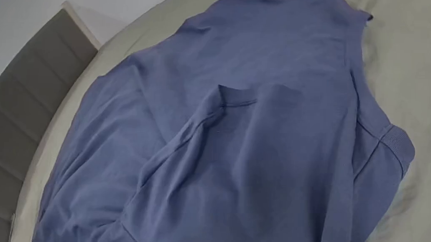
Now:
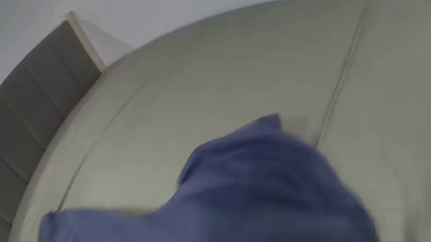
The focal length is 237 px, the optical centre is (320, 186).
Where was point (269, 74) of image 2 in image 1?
out of view
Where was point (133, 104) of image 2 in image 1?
[146, 34]
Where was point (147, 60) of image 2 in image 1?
[148, 17]
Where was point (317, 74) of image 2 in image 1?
out of view
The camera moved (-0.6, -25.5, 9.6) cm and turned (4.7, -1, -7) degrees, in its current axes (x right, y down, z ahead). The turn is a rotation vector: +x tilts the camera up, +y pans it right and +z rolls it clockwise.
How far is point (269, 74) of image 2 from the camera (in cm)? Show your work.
Same point in image 1: out of view, so can't triangulate
Depth by eye ≈ 34.6 cm
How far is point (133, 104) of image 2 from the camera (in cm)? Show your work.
Same point in image 1: (146, 34)
Lens distortion: too large to triangulate
Depth by eye ≈ 39.5 cm
